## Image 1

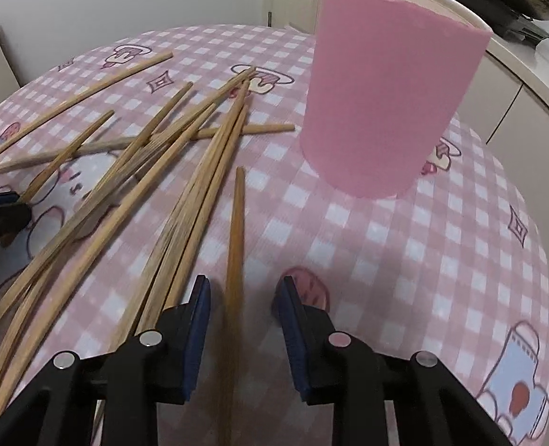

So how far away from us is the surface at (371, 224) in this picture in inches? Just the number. 6.1
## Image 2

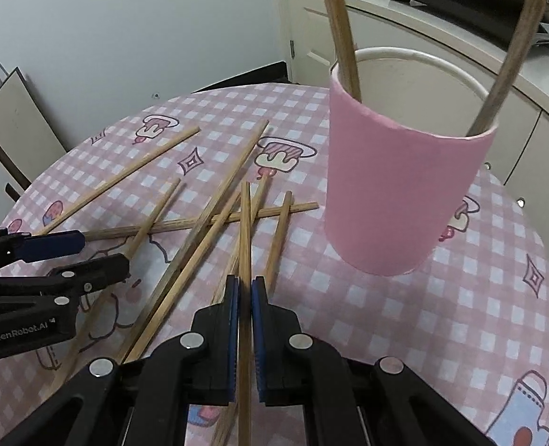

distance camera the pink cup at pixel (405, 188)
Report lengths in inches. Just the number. 4.4
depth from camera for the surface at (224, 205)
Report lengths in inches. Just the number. 8.5
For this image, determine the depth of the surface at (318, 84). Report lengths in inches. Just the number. 56.6
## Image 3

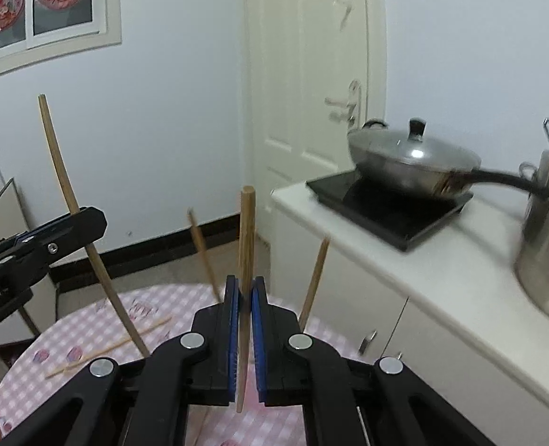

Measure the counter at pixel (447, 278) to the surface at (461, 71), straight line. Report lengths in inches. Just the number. 22.9
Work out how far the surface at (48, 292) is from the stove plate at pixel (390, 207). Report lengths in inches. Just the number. 65.2
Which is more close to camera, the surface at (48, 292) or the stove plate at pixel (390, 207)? stove plate at pixel (390, 207)
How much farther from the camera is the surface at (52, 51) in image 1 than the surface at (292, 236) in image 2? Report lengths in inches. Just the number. 28.8
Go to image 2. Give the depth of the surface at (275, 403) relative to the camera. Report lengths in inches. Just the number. 2.8
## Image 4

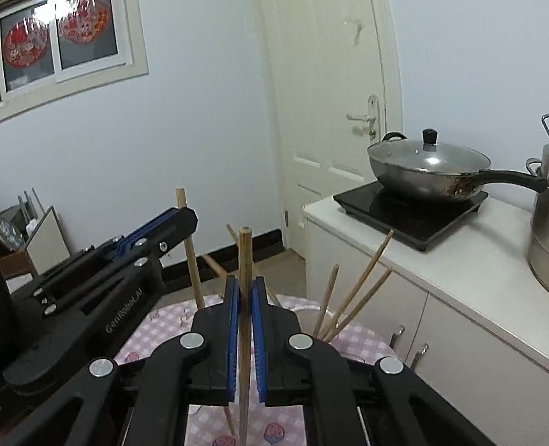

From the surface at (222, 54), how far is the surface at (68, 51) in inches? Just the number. 36.1
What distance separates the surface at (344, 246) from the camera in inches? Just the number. 25.3
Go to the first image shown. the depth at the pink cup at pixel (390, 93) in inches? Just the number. 4.1
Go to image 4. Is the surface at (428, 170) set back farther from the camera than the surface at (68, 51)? no
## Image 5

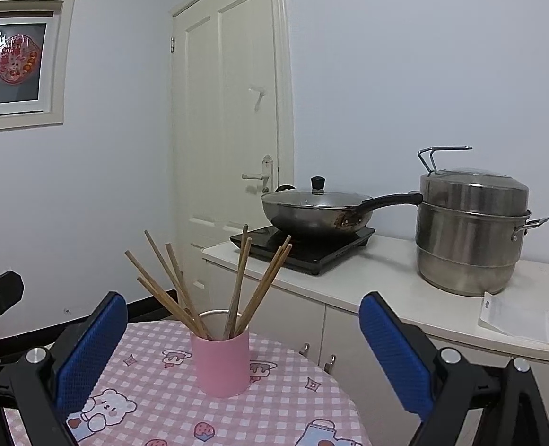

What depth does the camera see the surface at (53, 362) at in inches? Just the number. 2.4
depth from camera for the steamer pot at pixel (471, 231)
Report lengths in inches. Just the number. 18.8
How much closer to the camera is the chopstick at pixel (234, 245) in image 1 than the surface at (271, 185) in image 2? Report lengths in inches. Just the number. 3.3
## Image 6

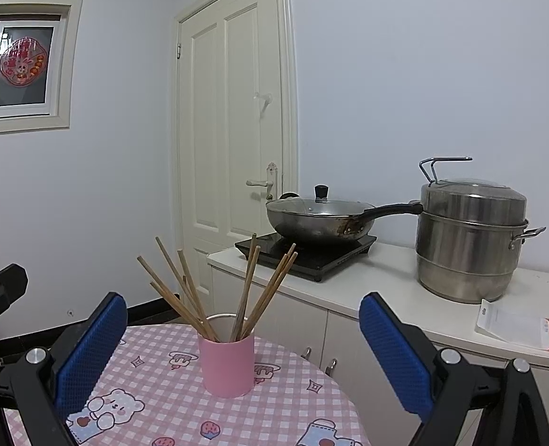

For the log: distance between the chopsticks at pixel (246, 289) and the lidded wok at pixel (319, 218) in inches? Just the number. 15.7
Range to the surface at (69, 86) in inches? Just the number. 48.1
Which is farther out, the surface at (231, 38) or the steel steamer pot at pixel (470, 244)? surface at (231, 38)
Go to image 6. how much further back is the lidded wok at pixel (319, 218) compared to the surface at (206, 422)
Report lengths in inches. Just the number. 14.8
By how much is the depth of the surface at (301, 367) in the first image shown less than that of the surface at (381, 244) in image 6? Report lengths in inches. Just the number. 34.8
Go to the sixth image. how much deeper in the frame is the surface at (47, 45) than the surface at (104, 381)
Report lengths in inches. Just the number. 28.8
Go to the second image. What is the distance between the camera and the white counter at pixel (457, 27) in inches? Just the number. 10.9
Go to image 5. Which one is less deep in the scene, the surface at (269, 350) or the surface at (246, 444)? surface at (246, 444)
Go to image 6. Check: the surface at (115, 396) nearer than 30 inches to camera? yes
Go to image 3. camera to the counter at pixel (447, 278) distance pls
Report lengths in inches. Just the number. 16.7
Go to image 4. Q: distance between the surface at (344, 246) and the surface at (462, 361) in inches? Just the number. 14.1
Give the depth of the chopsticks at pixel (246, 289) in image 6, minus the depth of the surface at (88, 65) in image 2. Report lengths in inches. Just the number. -28.3
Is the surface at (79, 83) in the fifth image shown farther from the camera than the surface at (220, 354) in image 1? yes
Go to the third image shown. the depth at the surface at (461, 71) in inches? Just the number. 24.0
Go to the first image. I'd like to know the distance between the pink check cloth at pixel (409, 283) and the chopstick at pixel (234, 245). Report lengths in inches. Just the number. 3.6
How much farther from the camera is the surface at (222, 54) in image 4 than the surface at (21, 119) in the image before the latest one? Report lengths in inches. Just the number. 17.0
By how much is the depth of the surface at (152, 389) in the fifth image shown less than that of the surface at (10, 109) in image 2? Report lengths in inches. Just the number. 13.7
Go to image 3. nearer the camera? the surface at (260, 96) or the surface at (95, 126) surface at (95, 126)
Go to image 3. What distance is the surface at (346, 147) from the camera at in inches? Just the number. 43.1
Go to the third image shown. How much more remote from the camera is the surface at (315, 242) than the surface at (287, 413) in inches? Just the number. 11.4
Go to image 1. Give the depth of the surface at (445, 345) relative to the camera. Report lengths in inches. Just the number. 4.7
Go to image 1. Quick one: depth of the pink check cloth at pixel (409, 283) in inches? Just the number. 5.4
